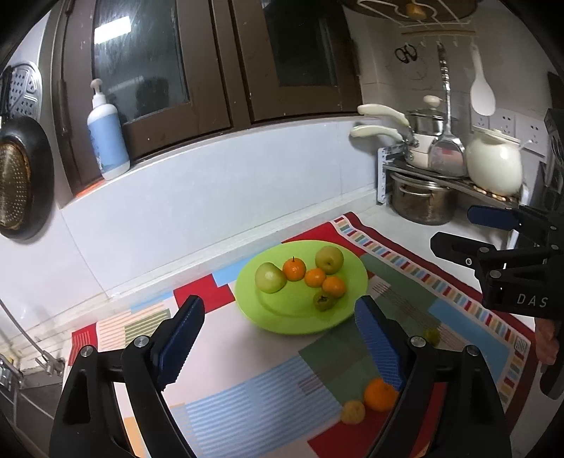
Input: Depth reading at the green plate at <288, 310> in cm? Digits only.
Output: 31.8
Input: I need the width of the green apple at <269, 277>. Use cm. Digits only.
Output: 5.0
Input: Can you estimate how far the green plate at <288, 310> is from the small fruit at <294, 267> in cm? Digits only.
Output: 7.4
